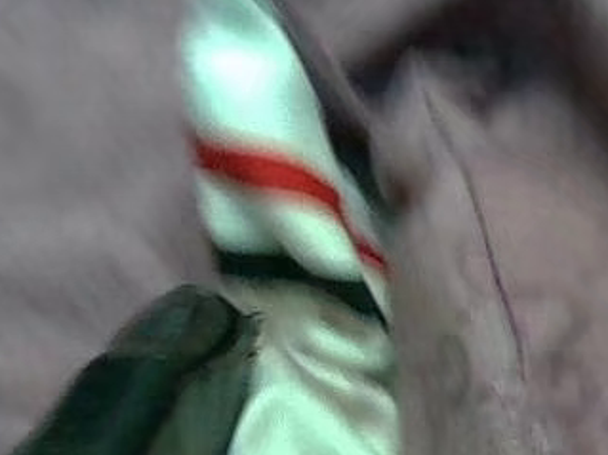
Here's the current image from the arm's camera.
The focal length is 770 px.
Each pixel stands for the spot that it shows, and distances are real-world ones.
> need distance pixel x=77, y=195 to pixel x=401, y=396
My estimate is 0.090 metres.
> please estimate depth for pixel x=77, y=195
0.160 metres from the camera.
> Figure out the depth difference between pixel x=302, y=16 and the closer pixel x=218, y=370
Roughly 0.040 metres farther from the camera.
